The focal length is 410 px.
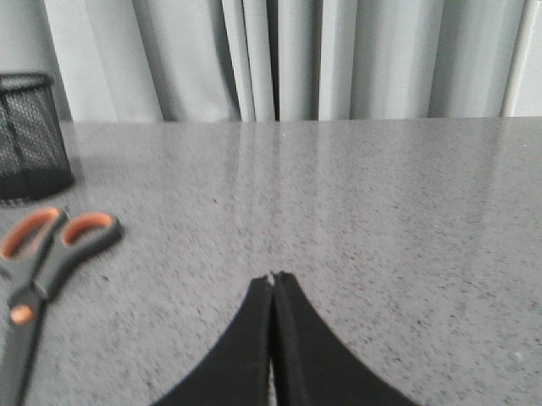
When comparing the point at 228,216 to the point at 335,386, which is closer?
the point at 335,386

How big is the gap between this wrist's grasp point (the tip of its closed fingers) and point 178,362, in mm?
113

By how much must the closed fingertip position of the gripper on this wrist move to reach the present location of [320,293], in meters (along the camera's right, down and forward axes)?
(0.027, 0.028, 0.133)

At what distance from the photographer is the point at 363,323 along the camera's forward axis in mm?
227

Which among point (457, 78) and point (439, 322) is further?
point (457, 78)

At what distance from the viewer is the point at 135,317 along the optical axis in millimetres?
235

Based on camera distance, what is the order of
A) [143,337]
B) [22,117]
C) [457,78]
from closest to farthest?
[143,337] < [22,117] < [457,78]

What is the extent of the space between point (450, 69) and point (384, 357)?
503 mm

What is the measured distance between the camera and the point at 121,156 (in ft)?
1.564

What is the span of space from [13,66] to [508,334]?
0.660 metres

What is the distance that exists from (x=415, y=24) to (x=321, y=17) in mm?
125

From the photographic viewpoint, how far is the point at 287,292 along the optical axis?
99mm

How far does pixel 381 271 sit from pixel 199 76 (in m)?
0.450

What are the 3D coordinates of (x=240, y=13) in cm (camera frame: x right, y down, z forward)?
(-4.6, -24.4, 56.1)

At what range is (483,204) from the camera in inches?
13.78

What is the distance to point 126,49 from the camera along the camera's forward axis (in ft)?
1.865

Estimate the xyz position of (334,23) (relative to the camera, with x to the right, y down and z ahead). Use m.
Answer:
(0.080, -0.225, 0.549)

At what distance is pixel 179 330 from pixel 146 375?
0.100ft

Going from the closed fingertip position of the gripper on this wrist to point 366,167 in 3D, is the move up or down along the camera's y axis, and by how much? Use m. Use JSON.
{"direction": "up", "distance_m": 0.059}

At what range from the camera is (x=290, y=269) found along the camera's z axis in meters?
0.273

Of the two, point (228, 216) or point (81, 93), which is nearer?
point (228, 216)

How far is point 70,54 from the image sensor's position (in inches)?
22.55

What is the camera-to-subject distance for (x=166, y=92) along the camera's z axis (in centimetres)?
62.4

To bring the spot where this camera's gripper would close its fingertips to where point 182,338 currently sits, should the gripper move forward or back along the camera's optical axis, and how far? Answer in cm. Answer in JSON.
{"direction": "forward", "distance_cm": 10.2}

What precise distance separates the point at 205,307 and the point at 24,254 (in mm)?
149

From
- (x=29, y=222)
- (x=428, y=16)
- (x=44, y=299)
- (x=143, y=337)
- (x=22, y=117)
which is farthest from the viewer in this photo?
(x=428, y=16)

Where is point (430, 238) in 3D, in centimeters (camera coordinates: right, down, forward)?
(11.4, 3.2, 30.3)
